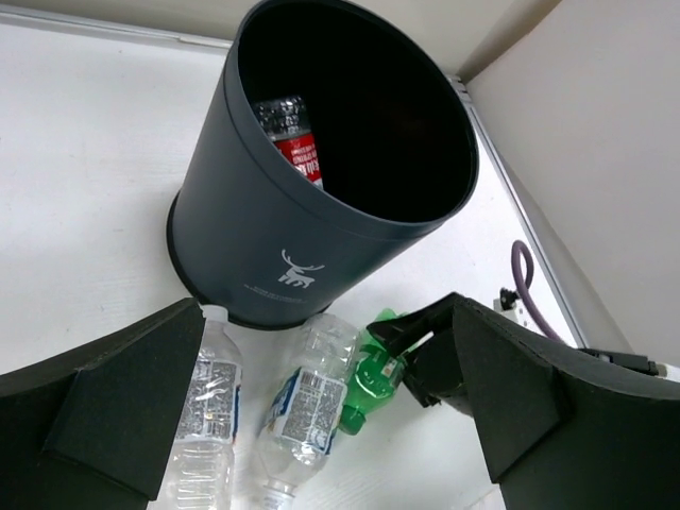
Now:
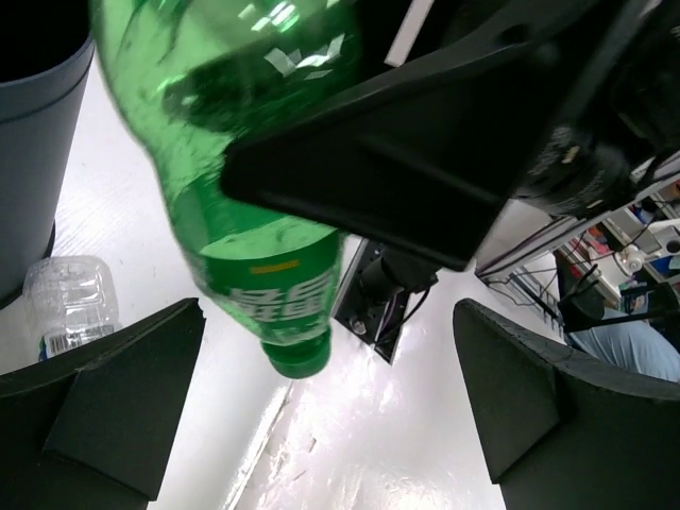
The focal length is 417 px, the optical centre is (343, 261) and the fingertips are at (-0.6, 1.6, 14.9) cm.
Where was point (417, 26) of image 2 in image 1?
out of view
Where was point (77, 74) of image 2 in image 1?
[420, 233]
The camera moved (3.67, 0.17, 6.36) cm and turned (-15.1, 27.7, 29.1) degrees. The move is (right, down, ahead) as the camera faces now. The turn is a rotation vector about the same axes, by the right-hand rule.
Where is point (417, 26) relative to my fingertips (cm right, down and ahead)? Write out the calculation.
Same point in image 1: out of view, so can't triangulate
Depth ≈ 17.2 cm
Right of the camera = (x − centre x) × depth ÷ focal length = (417 − 343) × 17.2 ÷ 417 = 3.1 cm
Down from the camera = (y − centre y) × depth ÷ focal length = (26 − 261) × 17.2 ÷ 417 = -9.7 cm
From the fingertips = (right, down, depth) − fingertips = (3.1, -9.7, 17.2) − (-0.6, 1.6, 14.9) = (3.7, -11.3, 2.3) cm
Would the fingertips close on that exact spot? no
